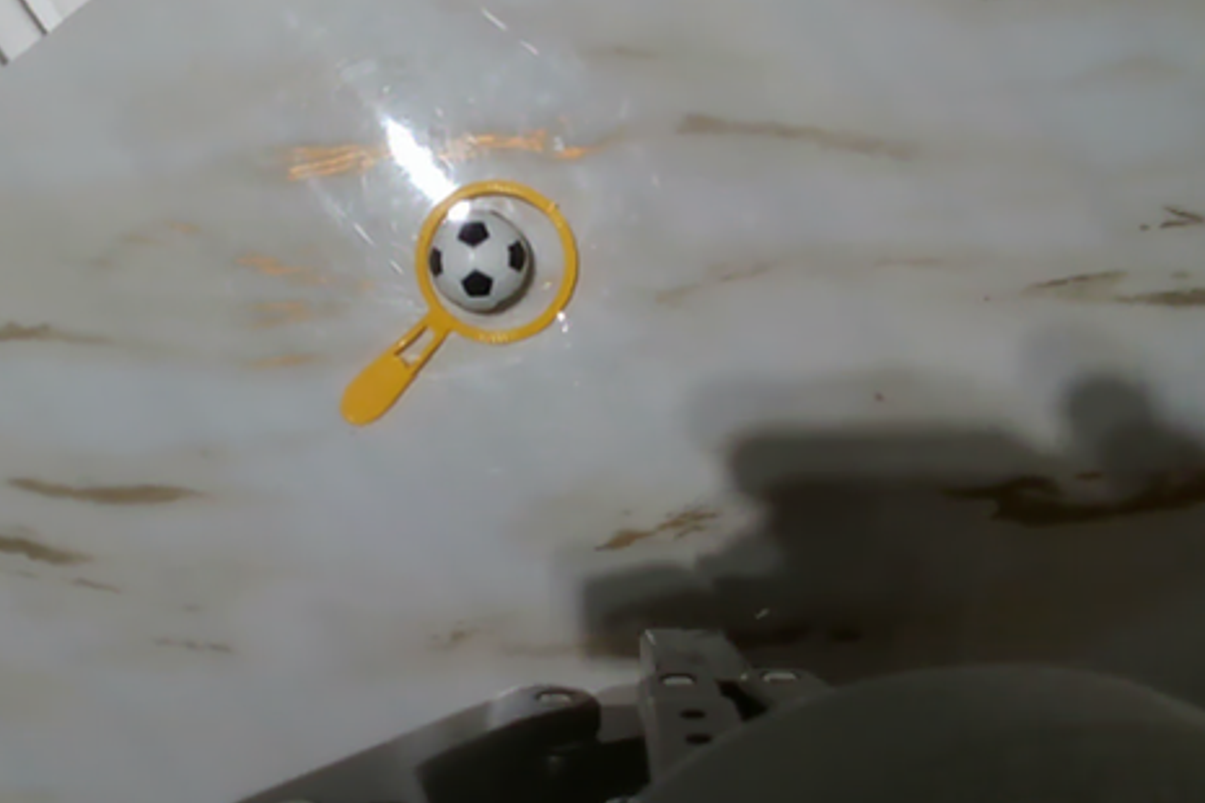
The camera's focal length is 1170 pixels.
Query: The small black-and-white ball: how wide?
A) 11 millimetres
B) 20 millimetres
C) 36 millimetres
Result: C) 36 millimetres
